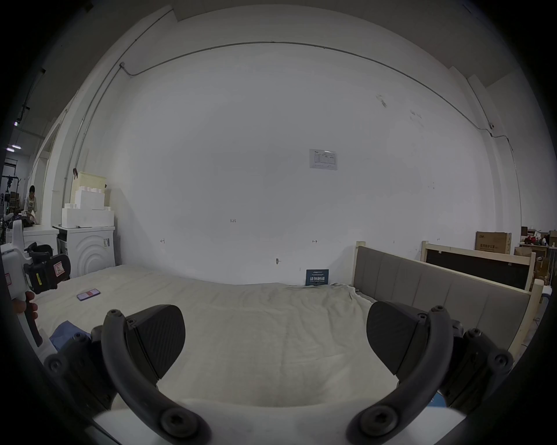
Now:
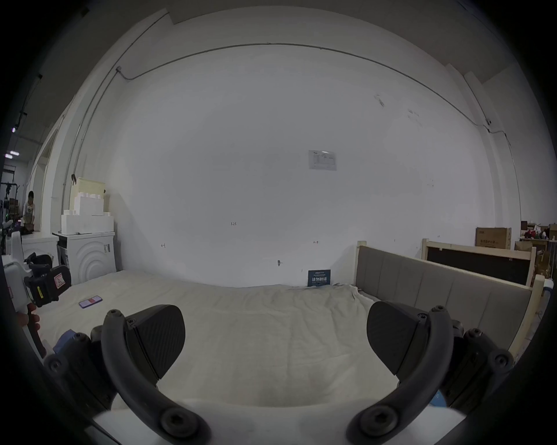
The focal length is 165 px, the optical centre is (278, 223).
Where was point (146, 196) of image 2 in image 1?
[147, 191]
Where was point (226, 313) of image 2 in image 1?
[223, 310]
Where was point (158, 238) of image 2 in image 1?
[157, 234]
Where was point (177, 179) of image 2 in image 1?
[177, 175]
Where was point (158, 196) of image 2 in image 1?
[158, 192]
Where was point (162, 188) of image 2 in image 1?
[163, 184]
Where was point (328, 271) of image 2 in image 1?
[326, 271]
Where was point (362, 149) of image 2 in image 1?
[363, 150]
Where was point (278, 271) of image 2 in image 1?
[276, 269]
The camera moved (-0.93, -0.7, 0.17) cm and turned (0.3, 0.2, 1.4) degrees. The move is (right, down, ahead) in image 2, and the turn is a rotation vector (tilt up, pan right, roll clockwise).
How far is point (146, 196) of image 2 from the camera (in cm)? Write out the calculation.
Match in image 1: (147, 191)
Lens distortion: too large to triangulate
Estimated depth ≈ 116.4 cm
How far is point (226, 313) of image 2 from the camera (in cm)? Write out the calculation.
Match in image 1: (223, 310)
Lens distortion: too large to triangulate
Estimated depth ≈ 72.2 cm
